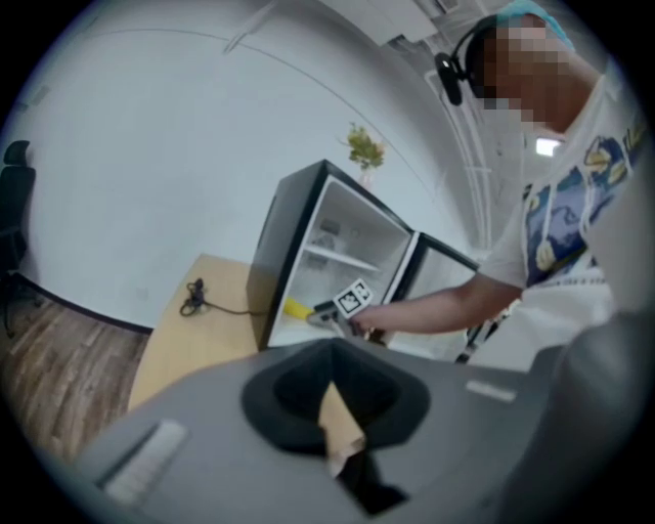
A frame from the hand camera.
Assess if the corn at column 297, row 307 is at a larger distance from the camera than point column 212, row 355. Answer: yes
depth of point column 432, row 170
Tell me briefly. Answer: Maybe 2106 millimeters.
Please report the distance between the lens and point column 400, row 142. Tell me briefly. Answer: Maybe 1619 millimeters.
